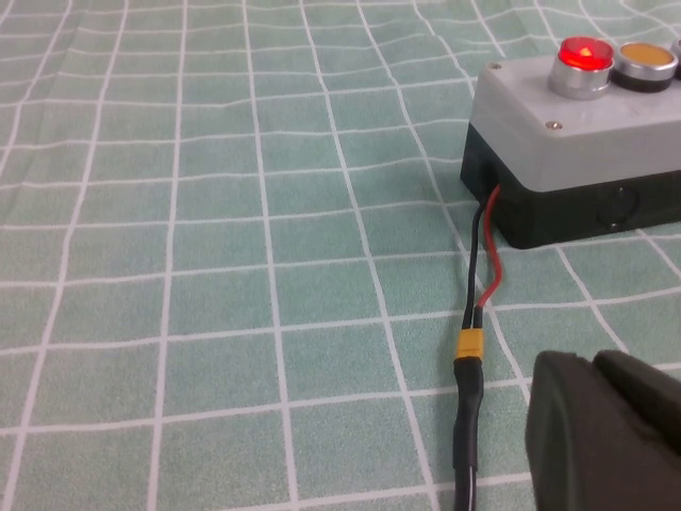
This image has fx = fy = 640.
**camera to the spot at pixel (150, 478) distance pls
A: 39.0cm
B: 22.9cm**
B

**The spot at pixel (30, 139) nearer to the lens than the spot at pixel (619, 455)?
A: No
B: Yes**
A

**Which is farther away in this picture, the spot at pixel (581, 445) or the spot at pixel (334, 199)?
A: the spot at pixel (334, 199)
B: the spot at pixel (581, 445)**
A

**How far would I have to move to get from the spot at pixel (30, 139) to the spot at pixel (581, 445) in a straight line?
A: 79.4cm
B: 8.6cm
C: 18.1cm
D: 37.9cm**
D

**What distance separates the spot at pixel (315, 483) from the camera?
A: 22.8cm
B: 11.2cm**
A

